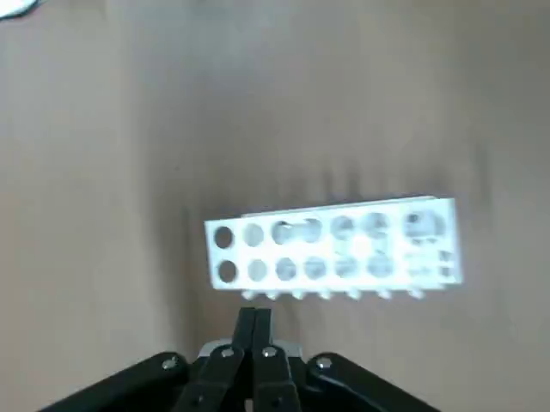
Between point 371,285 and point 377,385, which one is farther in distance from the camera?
point 371,285

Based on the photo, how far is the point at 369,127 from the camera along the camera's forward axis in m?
0.366

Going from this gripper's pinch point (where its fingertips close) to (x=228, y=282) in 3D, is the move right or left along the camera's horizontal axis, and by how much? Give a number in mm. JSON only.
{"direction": "left", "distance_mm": 38}

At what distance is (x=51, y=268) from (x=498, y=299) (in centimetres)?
61.6

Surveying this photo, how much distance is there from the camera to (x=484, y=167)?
33.3 centimetres

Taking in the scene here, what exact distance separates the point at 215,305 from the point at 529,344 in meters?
0.351

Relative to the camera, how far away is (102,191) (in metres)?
0.488

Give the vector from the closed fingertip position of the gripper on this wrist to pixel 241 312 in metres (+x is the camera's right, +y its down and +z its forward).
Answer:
(-0.006, -0.009, -0.011)

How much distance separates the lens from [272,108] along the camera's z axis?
400mm

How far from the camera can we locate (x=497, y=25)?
32.3 centimetres

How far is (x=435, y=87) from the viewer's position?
34.3cm

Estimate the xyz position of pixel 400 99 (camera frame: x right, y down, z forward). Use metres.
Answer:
(0.133, -0.115, 0.355)

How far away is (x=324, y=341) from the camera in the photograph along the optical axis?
39.5 centimetres

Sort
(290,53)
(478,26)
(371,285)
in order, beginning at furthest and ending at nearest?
(290,53)
(478,26)
(371,285)

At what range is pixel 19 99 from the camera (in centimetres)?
53.3

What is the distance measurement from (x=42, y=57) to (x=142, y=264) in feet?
1.183

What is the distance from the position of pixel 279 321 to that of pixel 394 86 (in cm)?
30.3

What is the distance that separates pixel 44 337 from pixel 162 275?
10.45 inches

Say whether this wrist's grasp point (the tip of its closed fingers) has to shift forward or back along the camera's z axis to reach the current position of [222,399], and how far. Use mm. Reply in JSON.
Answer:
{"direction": "back", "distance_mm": 72}

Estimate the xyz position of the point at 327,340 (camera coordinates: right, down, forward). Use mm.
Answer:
(61, 158, 394)

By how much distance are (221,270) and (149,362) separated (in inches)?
9.06

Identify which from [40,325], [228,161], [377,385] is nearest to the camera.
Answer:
[377,385]

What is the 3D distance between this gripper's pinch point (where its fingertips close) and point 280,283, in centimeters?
15.3

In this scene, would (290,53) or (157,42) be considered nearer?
(290,53)

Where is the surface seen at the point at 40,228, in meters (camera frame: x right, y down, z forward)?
(-0.380, 0.034, 0.532)

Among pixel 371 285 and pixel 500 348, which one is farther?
pixel 500 348

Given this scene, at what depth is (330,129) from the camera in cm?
38.0
